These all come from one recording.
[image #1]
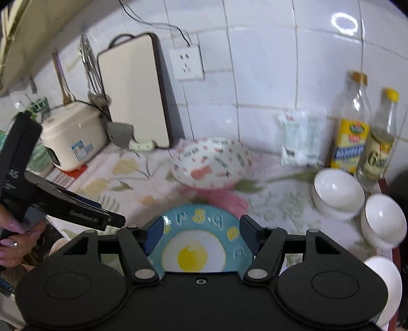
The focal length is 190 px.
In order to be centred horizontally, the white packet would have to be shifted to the left.
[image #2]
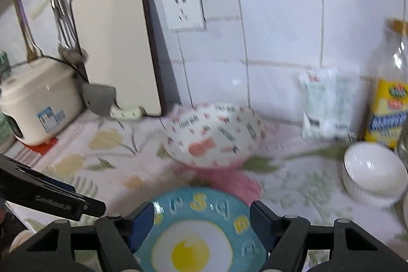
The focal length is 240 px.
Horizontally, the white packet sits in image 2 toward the right.
